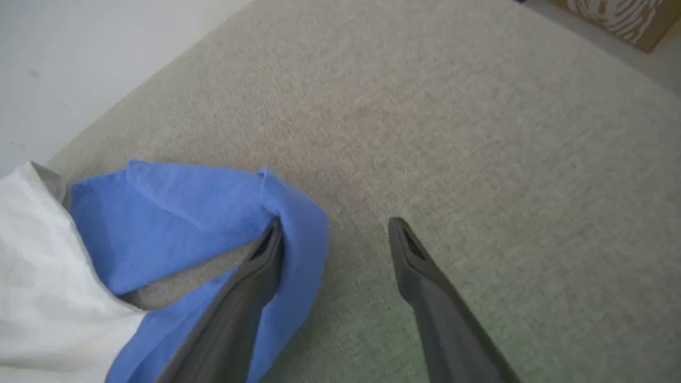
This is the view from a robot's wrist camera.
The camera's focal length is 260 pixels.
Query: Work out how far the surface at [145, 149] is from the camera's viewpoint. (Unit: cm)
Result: 20.9 cm
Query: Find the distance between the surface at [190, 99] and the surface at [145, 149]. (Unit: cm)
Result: 5.4 cm
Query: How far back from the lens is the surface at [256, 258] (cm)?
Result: 8.5 cm
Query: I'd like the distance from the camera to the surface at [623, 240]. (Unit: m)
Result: 0.102 m
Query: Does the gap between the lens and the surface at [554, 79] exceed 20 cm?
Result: No
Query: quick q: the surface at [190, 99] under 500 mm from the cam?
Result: Yes
